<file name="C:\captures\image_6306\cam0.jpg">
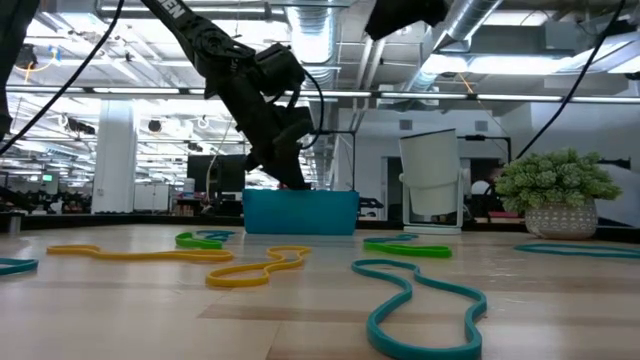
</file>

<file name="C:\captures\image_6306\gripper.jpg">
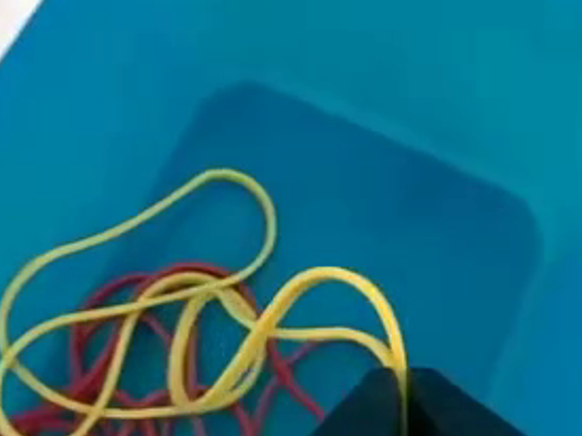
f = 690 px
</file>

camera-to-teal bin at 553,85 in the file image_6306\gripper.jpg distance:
15.3 cm.
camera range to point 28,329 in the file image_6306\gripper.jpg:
16.3 cm.
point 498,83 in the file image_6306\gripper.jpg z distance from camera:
16.2 cm.
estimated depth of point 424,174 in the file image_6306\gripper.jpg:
19.2 cm.
